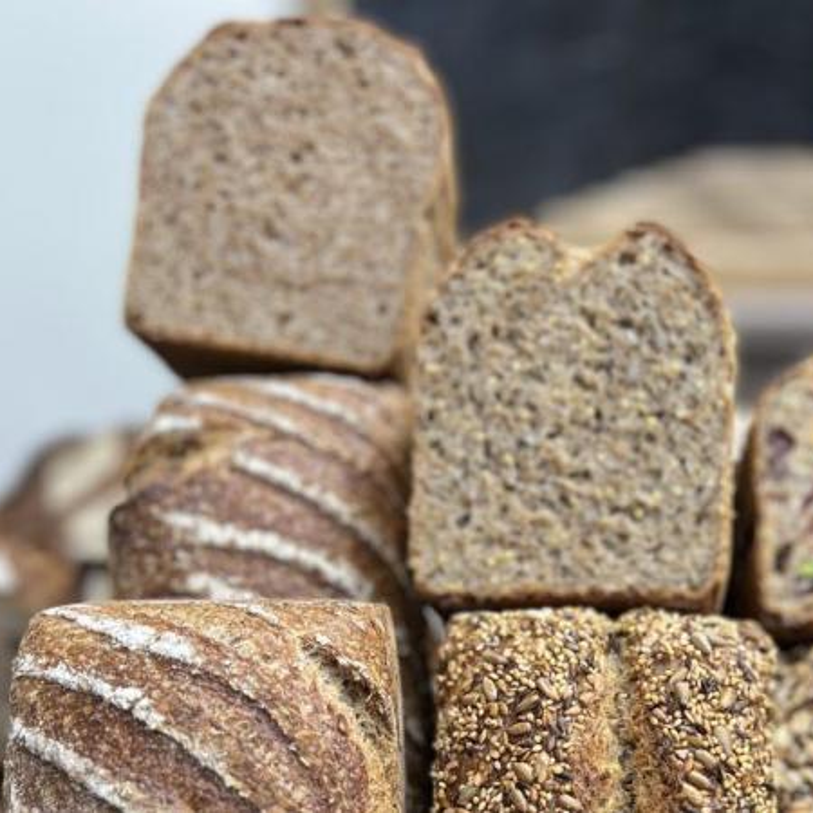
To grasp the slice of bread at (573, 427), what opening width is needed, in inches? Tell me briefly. About 4.1 inches across.
